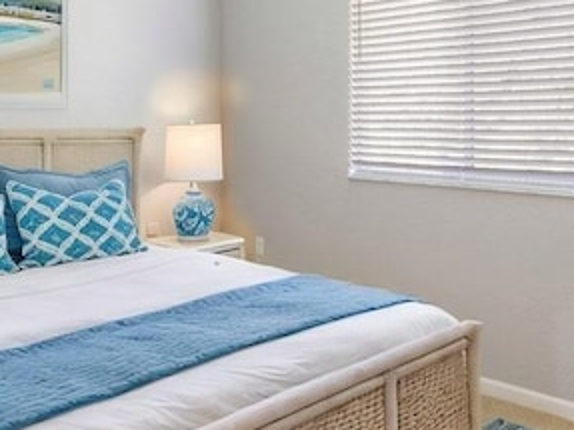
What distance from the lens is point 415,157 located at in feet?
12.2

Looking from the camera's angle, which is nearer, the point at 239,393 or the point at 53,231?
the point at 239,393

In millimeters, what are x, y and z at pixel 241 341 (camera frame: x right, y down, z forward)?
(-140, 365, 2196)

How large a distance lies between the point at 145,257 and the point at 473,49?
182 cm

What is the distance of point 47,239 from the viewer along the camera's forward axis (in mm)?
3137

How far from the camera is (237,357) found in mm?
2125

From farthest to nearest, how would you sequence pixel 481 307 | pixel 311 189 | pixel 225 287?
1. pixel 311 189
2. pixel 481 307
3. pixel 225 287

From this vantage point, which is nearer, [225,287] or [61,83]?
[225,287]

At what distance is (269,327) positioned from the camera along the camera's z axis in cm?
235

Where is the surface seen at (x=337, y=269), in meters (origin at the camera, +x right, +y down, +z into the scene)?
(0.27, 0.29, 4.12)

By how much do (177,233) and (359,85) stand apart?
4.42 feet

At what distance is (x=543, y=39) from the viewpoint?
3187 millimetres

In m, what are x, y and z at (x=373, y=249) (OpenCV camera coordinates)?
(0.45, 0.17, 3.94)

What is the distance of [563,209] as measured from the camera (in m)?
3.21

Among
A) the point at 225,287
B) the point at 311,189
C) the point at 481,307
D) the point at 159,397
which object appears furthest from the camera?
the point at 311,189

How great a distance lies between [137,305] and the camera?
2.58 m

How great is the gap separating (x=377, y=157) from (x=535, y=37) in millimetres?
1033

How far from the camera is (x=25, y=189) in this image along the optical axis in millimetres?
3208

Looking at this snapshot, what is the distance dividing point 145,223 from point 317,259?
1.05 metres

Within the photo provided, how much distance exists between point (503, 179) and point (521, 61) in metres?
0.54

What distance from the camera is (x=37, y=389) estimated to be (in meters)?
1.81

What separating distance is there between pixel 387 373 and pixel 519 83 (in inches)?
64.3

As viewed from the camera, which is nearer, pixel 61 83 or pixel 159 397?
pixel 159 397
